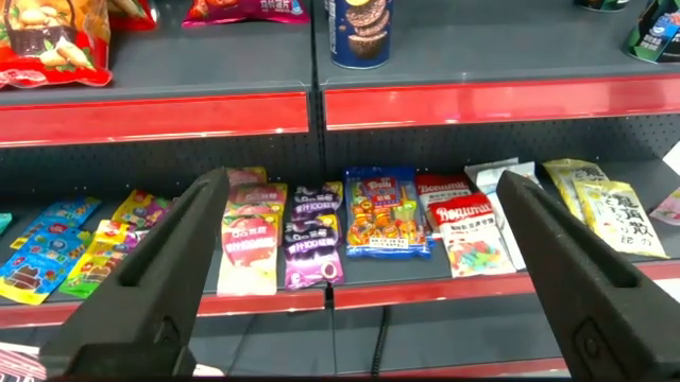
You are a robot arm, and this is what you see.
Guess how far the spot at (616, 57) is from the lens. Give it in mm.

Depth: 387 millimeters.

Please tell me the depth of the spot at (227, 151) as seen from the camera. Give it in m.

I'd estimate 0.789 meters.

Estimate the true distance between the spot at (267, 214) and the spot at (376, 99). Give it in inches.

Estimated: 17.3 inches.

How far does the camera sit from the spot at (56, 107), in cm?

Roughly 36.0 centimeters from the viewpoint.

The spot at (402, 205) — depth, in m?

I'd say 0.743 meters.

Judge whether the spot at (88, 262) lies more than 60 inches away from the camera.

Nope

